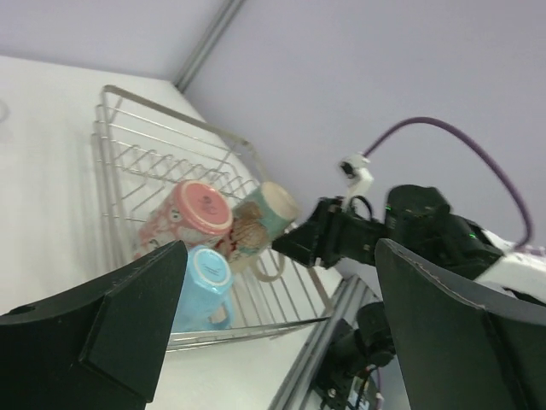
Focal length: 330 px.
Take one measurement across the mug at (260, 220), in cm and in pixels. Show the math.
True size ≈ 14.1 cm
Endpoints: (246, 267), (273, 183)
Size in pixels = √((273 − 246)² + (267 − 183)²) = 88 px
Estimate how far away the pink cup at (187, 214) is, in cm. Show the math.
True size ≈ 10.2 cm
Endpoints: (147, 220), (230, 209)
Size in pixels = √((230 − 147)² + (220 − 209)²) = 84 px
Depth = focal length × true size / size in pixels = 330 × 10.2 / 84 = 40.1 cm
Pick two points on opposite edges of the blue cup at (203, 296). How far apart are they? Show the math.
True size ≈ 9.7 cm
Endpoints: (203, 246), (203, 330)
Size in pixels = 330 − 246 = 84 px
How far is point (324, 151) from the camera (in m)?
0.85
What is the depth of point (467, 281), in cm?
9.5
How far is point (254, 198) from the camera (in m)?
0.49
